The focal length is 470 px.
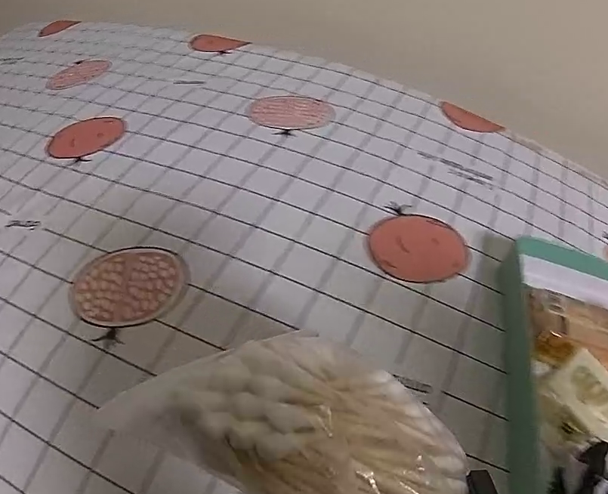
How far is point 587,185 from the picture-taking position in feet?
1.293

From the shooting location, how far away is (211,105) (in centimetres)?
40.7

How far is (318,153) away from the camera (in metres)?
0.365

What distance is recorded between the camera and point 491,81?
45.1 centimetres

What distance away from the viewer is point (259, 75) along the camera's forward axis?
0.453 meters

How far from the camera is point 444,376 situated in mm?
239

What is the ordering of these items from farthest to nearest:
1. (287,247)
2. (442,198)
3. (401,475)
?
(442,198)
(287,247)
(401,475)

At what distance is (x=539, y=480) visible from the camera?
0.169 meters

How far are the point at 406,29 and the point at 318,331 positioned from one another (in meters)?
0.365

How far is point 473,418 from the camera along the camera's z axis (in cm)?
22.3

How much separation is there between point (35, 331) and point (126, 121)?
214 millimetres

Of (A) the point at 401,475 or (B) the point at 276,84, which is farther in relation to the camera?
(B) the point at 276,84

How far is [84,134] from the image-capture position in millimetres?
373

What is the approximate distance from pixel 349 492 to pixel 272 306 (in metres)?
0.178

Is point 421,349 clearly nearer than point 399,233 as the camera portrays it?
Yes

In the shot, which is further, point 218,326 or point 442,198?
point 442,198

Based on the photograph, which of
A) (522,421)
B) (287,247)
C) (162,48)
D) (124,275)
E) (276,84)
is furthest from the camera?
(162,48)

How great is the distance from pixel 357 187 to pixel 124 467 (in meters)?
0.243

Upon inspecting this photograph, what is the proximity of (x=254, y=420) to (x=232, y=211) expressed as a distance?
23.3cm

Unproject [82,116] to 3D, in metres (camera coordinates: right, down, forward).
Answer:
(-0.209, -0.133, 0.393)

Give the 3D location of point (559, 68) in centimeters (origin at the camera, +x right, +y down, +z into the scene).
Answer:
(25.0, -20.5, 41.3)

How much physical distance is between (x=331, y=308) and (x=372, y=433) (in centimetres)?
16.8

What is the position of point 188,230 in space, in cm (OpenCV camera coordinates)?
(-7.5, -1.3, 29.8)
